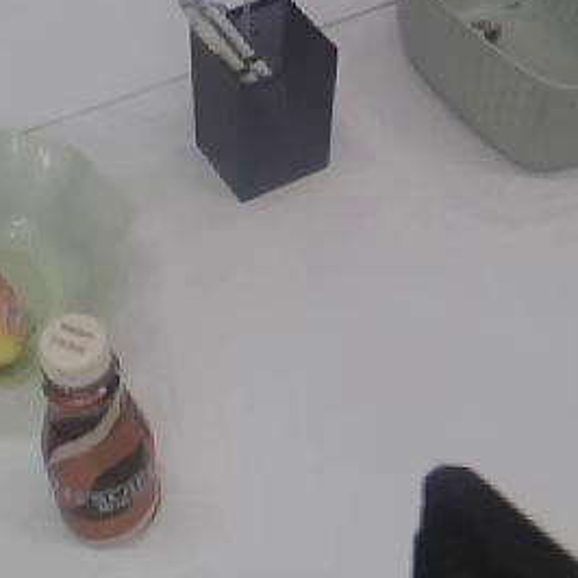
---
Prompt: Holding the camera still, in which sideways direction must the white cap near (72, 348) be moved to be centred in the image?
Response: right

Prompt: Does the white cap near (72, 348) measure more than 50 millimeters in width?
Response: no

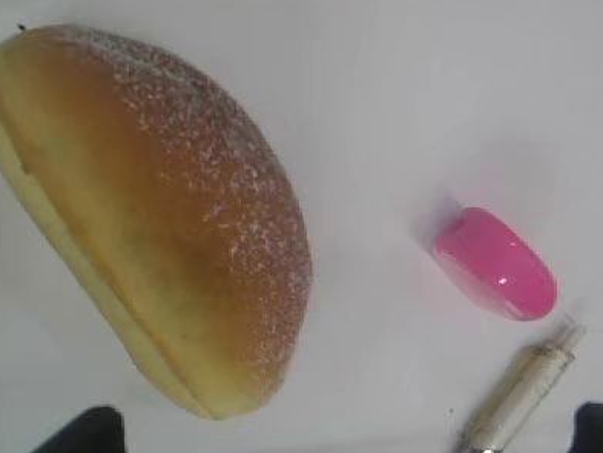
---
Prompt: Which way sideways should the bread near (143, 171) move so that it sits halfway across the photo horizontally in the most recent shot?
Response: right

